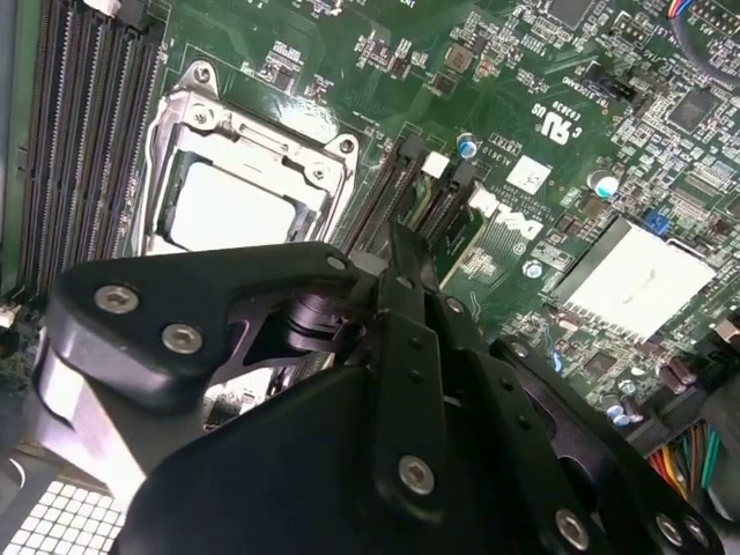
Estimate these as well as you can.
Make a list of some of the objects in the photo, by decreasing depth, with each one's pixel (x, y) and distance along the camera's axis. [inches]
1. colored wire bundle: [688, 464]; 8.1 in
2. silver heatsink: [633, 281]; 7.3 in
3. green computer motherboard: [597, 227]; 7.2 in

